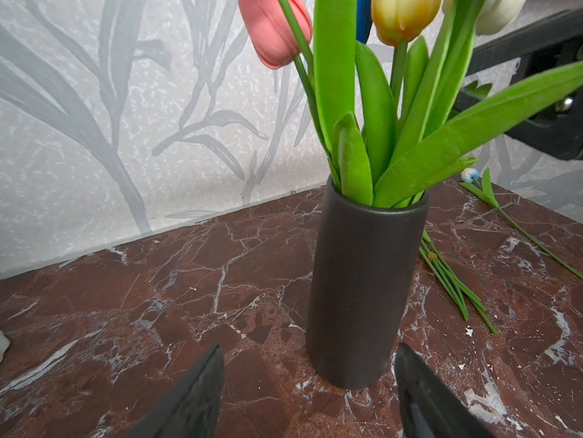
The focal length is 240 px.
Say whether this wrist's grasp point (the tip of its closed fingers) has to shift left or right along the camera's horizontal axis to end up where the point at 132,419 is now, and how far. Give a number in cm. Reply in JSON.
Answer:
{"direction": "left", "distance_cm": 16.4}

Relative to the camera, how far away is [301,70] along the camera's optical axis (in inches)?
5.46

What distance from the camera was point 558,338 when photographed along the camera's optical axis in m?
0.288

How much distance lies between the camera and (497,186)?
57.0 centimetres

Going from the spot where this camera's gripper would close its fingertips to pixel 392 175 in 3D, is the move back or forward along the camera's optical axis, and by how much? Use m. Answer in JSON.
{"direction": "forward", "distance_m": 0.041}

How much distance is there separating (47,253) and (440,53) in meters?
0.622

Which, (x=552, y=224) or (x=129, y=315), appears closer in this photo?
(x=129, y=315)

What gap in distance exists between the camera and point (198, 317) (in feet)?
1.120

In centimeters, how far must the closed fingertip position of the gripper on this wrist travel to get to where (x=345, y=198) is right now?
9.5

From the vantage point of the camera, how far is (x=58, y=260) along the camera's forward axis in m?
0.445

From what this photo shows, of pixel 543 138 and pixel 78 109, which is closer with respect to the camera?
pixel 543 138

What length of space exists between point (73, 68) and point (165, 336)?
0.365 metres

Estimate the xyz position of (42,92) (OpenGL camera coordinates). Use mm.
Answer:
(-340, 162, -362)

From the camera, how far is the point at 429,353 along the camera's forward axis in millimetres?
286

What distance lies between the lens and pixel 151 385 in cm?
28.2

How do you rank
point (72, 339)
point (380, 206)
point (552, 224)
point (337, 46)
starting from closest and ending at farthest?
1. point (337, 46)
2. point (380, 206)
3. point (72, 339)
4. point (552, 224)

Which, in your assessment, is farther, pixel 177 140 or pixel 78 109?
pixel 177 140

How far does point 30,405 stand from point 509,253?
2.223 ft

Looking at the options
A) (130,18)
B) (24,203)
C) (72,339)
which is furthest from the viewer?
(24,203)

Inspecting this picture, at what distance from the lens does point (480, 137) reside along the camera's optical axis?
10.5 cm

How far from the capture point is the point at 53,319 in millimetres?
353

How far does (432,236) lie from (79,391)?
0.540 meters

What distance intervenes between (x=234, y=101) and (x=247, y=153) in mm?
97

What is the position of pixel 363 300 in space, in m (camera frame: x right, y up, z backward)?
(0.057, -0.059, -0.186)

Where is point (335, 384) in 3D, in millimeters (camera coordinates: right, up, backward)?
(49, -167, -262)

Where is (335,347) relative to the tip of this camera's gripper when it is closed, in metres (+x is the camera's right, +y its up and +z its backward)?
(0.036, -0.062, -0.135)

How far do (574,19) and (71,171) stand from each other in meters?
0.575
